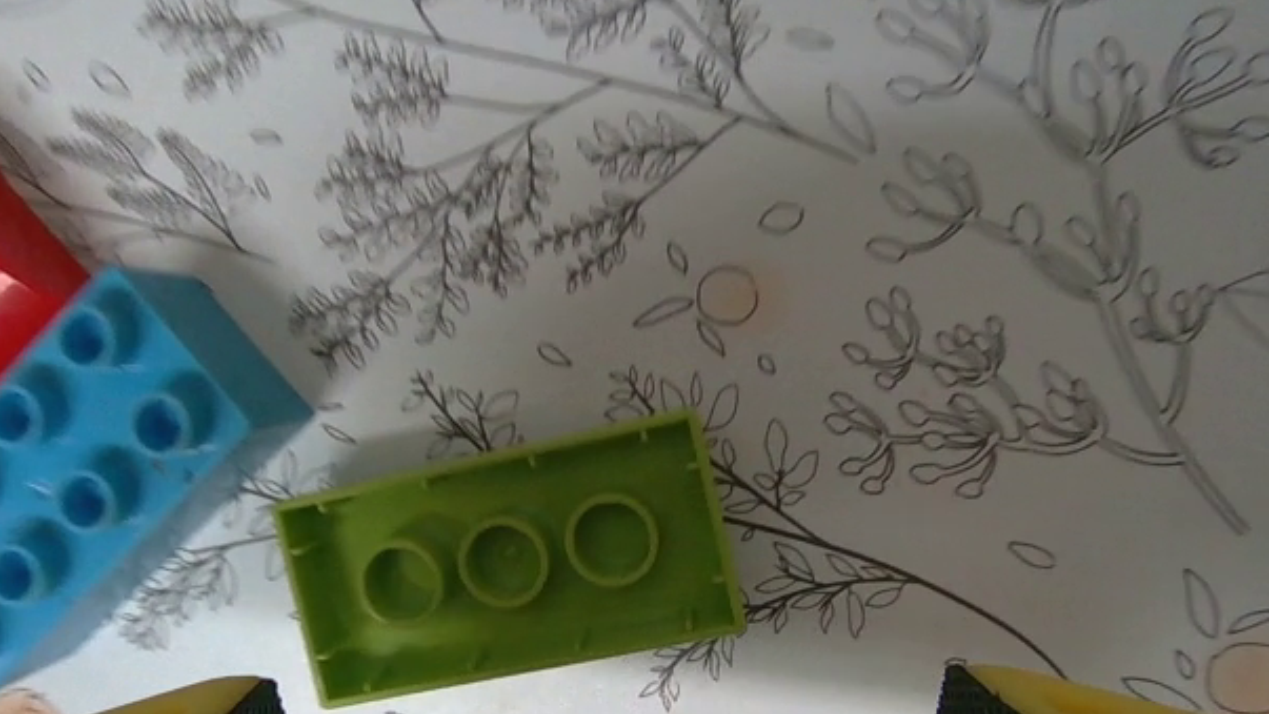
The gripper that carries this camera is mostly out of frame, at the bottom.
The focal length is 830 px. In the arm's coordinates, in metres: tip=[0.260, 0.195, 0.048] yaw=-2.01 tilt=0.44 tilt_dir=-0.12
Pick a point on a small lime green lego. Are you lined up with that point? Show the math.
Small lime green lego: at (575, 550)
Where the gripper would land: (636, 639)
Error right in the image ≈ -0.009 m
Error up in the image ≈ 0.014 m
Image right, in the arm's axes = (cos(yaw), sin(yaw)) = (cos(-2.01), sin(-2.01)) = (-0.425, -0.905)
Image up, in the arm's axes = (-sin(yaw), cos(yaw)) = (0.905, -0.425)
Move = error right · image right + error up · image up = -0.009 · (-0.425, -0.905) + 0.014 · (0.905, -0.425) = (0.016, 0.002) m
Target = tip + move = (0.260, 0.195) + (0.016, 0.002) = (0.276, 0.197) m
Length of the move = √(0.016² + 0.002²) = 0.016 m
Lined up (within 0.02 m)? 0.016 < 0.02, so yes
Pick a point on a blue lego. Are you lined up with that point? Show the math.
Blue lego: at (129, 420)
Where the gripper would land: (636, 639)
Error right in the image ≈ -0.068 m
Error up in the image ≈ 0.033 m
Image right, in the arm's axes = (cos(yaw), sin(yaw)) = (cos(-2.01), sin(-2.01)) = (-0.425, -0.905)
Image up, in the arm's axes = (-sin(yaw), cos(yaw)) = (0.905, -0.425)
Move = error right · image right + error up · image up = -0.068 · (-0.425, -0.905) + 0.033 · (0.905, -0.425) = (0.059, 0.048) m
Target = tip + move = (0.260, 0.195) + (0.059, 0.048) = (0.319, 0.243) m
Length of the move = √(0.059² + 0.048²) = 0.076 m
Lined up (within 0.02 m)? 0.076 ≥ 0.02, so no
